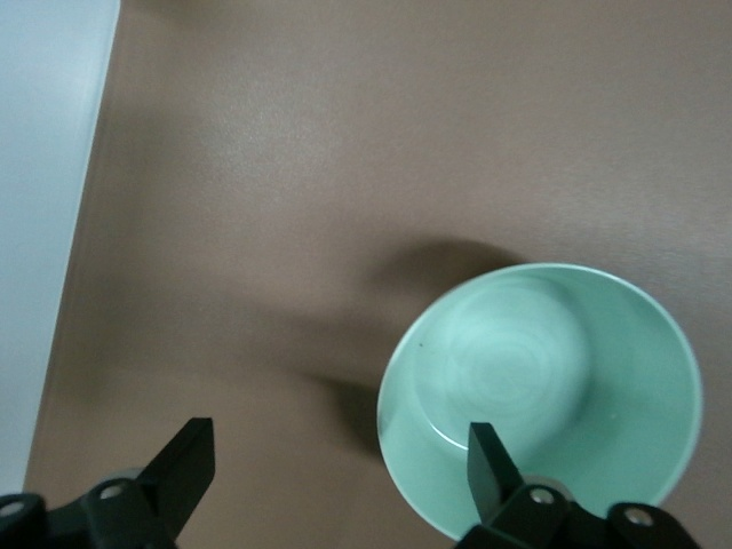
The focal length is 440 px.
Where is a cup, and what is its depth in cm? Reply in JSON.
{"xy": [557, 353], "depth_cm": 20.2}
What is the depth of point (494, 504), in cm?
11.8
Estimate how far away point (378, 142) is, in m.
0.191
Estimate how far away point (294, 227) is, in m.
0.198
